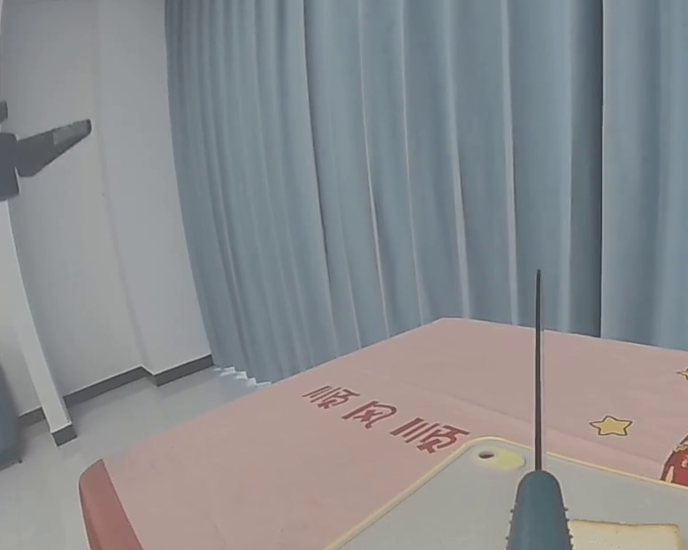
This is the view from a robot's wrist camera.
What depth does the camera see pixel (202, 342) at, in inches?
141.8
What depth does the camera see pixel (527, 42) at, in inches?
42.1
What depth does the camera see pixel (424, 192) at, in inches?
58.4
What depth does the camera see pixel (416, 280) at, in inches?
62.1
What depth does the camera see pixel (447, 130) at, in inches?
53.5
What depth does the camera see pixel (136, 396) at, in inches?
133.7
